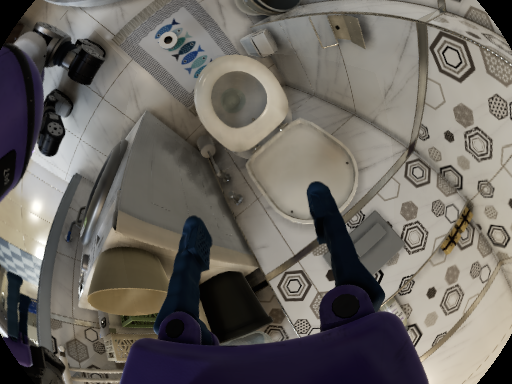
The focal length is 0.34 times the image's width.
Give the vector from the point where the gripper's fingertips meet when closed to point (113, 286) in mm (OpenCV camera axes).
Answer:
(-233, 136, 57)

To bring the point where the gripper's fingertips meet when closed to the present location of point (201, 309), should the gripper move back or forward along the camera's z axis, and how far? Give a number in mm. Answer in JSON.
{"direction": "forward", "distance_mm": 270}

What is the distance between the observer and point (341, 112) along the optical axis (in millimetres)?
722

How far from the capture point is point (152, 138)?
639mm

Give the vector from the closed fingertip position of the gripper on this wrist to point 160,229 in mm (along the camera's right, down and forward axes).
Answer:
(-217, 67, 221)

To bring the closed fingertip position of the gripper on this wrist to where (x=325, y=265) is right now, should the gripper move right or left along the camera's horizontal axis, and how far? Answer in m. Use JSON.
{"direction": "right", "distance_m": 0.225}

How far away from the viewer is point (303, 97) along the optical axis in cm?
90.6

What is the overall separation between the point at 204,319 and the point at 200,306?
0.134 feet

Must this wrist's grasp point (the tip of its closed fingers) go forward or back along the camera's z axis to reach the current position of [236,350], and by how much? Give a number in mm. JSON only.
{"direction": "back", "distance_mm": 102}

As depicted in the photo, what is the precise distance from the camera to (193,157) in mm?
935

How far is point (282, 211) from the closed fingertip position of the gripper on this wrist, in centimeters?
50.6

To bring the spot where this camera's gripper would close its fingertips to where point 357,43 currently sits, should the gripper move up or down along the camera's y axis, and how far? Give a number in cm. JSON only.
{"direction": "up", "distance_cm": 45.3}

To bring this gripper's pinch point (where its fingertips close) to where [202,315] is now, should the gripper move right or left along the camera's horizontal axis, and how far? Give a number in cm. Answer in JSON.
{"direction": "left", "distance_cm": 14.8}

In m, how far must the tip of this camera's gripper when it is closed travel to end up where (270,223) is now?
0.56

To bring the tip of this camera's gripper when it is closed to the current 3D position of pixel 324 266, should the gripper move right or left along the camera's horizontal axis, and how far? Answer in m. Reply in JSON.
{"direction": "right", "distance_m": 0.222}

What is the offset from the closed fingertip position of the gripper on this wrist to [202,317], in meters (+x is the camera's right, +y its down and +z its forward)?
(-0.147, 0.327, 0.250)

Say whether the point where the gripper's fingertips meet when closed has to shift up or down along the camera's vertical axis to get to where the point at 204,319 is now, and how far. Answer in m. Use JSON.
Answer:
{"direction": "down", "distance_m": 0.333}

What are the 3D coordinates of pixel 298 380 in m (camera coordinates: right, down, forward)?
(0.009, 0.040, 0.021)
